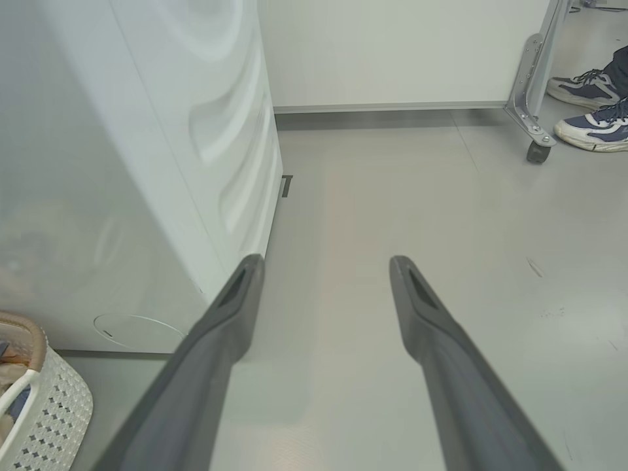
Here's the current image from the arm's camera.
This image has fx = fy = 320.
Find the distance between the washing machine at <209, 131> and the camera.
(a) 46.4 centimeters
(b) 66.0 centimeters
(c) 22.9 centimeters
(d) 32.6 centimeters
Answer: (d)
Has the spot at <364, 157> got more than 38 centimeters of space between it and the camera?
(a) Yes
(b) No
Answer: (a)
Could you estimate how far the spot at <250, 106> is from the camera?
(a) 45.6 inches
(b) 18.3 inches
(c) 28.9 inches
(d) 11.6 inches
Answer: (b)
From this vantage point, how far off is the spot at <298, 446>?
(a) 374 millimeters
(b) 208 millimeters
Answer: (a)
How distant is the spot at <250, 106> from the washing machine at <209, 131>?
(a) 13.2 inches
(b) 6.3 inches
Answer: (b)
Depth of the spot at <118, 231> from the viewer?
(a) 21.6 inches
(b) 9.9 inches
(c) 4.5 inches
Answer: (b)
